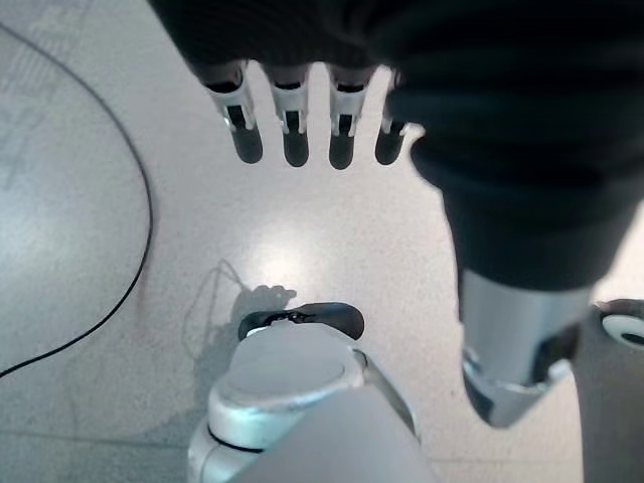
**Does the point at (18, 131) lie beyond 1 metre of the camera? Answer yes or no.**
No

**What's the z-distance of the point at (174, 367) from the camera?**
0.455 metres

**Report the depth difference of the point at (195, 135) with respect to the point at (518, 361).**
0.455 metres

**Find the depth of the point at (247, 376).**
0.202 metres

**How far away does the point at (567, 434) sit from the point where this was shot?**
0.558 metres

